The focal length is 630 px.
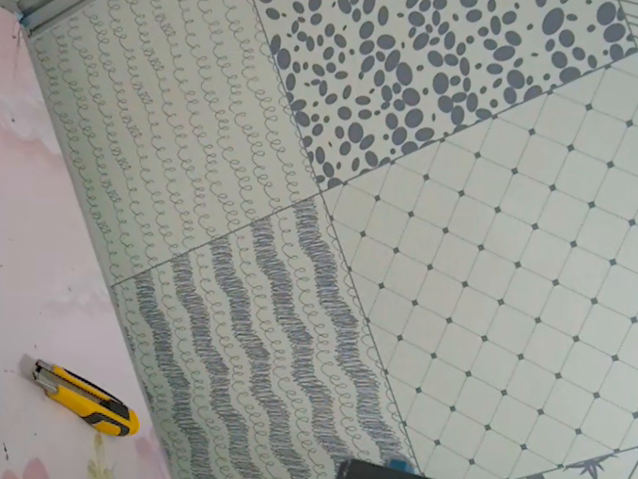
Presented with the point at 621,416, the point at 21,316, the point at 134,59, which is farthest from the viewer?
the point at 134,59

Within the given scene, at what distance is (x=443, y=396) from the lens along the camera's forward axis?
722 millimetres

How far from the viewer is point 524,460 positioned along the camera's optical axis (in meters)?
0.71

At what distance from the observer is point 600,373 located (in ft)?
2.28

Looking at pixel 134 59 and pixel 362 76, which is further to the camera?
pixel 134 59

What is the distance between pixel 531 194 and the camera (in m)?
0.71

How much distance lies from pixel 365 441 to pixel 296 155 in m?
0.32

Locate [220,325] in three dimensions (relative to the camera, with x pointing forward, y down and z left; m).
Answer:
(0.769, 0.101, 0.126)

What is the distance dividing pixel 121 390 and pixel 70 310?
4.06 inches

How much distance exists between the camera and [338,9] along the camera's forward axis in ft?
2.44

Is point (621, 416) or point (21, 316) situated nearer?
point (21, 316)

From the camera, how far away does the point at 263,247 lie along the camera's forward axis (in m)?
0.76

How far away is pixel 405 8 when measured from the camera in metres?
0.73

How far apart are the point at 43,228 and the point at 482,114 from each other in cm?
47.5

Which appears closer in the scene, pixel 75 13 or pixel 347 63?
pixel 347 63

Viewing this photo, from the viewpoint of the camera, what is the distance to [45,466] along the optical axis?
0.50m

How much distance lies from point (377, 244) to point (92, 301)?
324 mm

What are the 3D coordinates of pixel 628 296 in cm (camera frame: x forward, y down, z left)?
(69.1, 5.9, -30.8)

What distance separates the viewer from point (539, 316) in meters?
0.70

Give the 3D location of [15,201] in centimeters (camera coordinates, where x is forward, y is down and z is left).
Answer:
(59.0, -3.4, 29.9)

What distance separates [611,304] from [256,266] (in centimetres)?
38.0

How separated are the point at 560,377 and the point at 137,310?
49.8cm

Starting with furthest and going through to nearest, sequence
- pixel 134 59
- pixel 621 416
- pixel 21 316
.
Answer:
1. pixel 134 59
2. pixel 621 416
3. pixel 21 316
